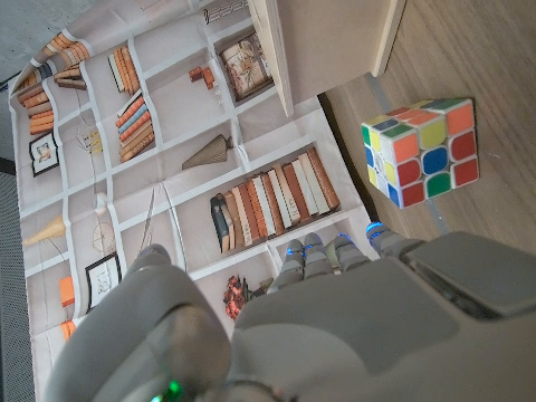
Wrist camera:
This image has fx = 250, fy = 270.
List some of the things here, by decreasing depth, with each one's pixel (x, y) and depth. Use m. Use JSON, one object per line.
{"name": "bookshelf print fabric backdrop", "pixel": [125, 134], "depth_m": 0.665}
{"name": "colorful puzzle cube", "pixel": [415, 153], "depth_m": 0.177}

